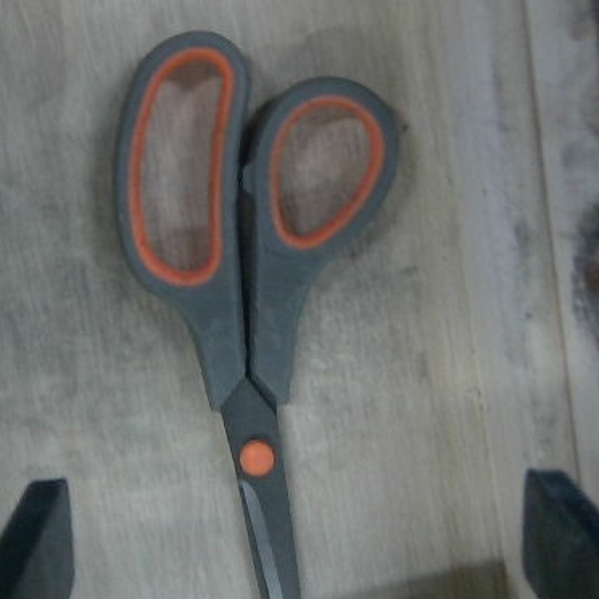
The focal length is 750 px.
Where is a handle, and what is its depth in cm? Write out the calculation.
Location: (203, 290)
Endpoints: (117, 219), (233, 220)
Size in the image = sqrt((233 - 117)**2 + (220 - 219)**2) = 116 px
Physical size ~ 3.2 cm
Depth = focal length * physical size / size in the image = 750 * 3.2 / 116 = 20.7 cm
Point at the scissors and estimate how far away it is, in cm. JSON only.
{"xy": [239, 298], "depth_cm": 21.1}
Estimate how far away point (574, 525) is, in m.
0.123
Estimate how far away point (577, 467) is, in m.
0.191
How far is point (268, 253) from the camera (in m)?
0.207
